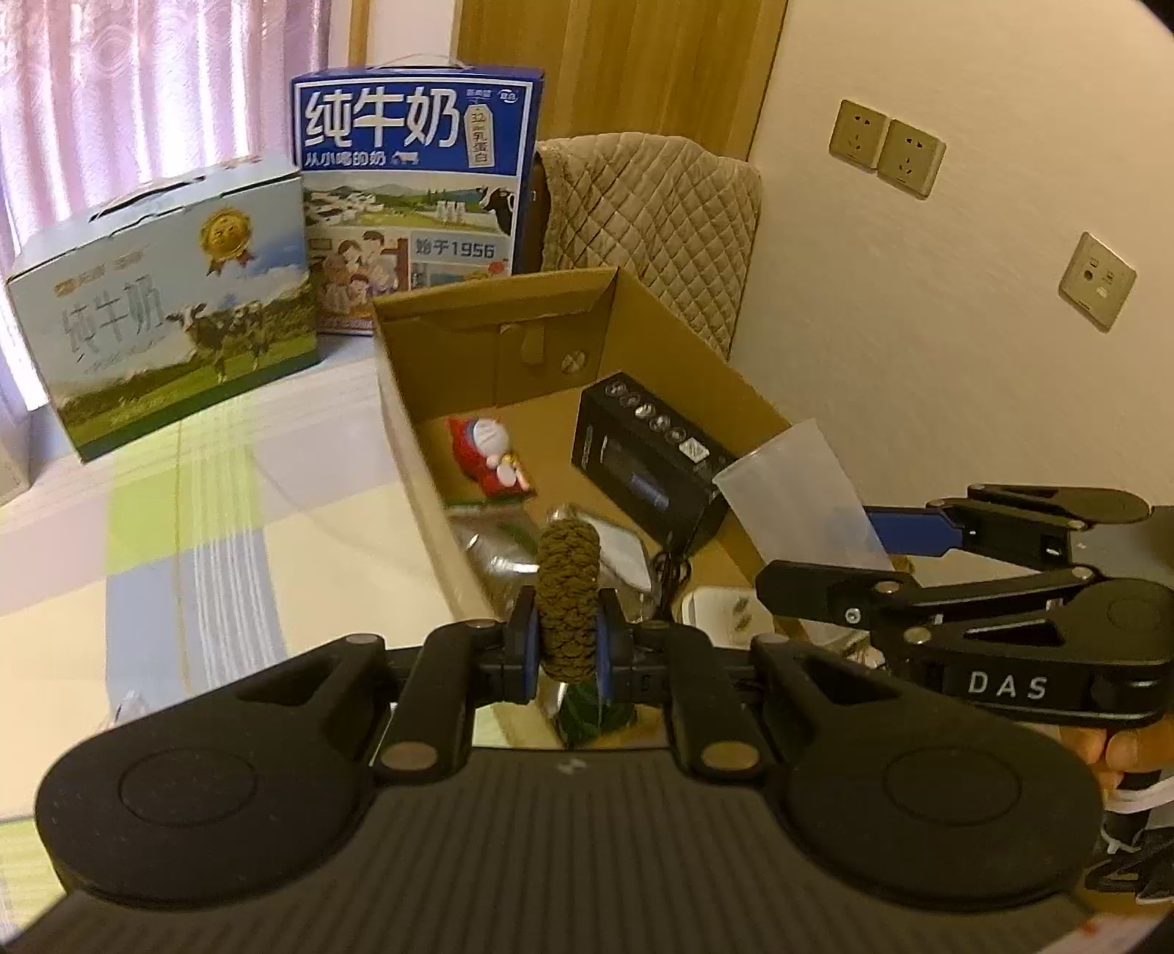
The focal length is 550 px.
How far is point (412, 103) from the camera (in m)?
0.378
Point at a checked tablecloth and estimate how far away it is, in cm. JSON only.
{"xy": [221, 529], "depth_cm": 35.9}
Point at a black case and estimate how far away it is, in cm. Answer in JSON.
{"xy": [646, 456], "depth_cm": 37.5}
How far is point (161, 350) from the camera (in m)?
0.373
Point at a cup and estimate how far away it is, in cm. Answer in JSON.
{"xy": [797, 492], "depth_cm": 17.5}
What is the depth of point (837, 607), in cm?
15.0
